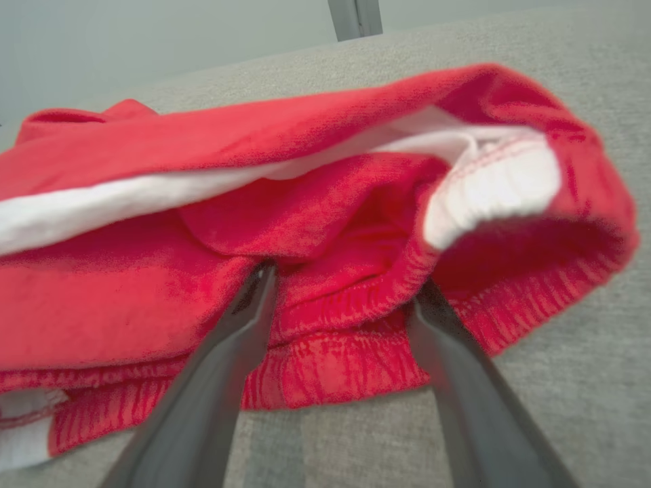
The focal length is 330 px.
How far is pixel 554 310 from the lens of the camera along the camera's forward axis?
0.081 m

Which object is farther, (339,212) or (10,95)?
(10,95)

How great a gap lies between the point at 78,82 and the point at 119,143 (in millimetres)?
847

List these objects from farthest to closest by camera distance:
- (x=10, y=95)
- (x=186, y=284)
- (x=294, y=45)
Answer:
(x=10, y=95) → (x=294, y=45) → (x=186, y=284)

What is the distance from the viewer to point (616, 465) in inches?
2.68

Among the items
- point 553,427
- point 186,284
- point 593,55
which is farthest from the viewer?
point 593,55

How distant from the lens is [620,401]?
0.074 meters

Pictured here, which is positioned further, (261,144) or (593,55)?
(593,55)

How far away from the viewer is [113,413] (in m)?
0.102

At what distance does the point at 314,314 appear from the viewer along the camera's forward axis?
97mm

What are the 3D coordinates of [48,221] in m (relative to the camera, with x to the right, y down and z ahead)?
(-0.072, -0.006, 0.085)

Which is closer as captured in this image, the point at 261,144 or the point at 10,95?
the point at 261,144

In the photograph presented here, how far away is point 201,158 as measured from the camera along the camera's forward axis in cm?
7.9

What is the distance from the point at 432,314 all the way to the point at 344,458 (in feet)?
0.138

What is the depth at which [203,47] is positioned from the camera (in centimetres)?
59.5

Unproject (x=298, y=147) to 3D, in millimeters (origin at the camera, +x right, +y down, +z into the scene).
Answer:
(-6, -22, 77)

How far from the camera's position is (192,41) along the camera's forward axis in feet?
1.938

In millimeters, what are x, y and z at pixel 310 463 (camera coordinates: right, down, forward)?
(-4, 56, 84)

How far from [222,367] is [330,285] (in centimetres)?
3.8

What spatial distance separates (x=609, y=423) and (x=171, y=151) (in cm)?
12.2

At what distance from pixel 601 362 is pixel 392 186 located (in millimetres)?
67

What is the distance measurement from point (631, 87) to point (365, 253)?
0.137 metres

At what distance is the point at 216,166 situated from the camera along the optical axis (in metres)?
0.079
